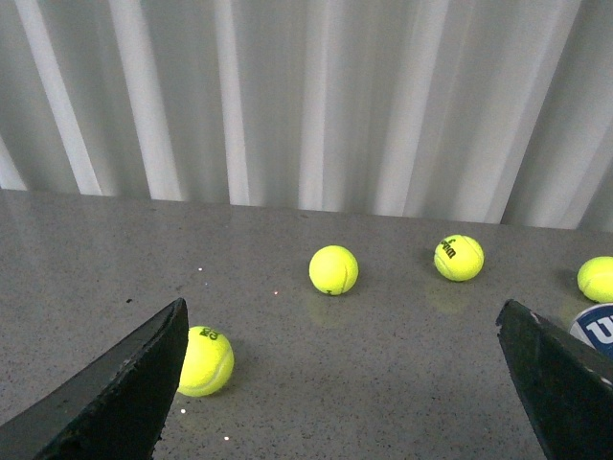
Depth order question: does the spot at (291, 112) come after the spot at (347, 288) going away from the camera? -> Yes
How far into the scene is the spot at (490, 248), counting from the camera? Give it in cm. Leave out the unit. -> 66.6
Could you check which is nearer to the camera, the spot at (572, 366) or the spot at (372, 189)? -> spot at (572, 366)
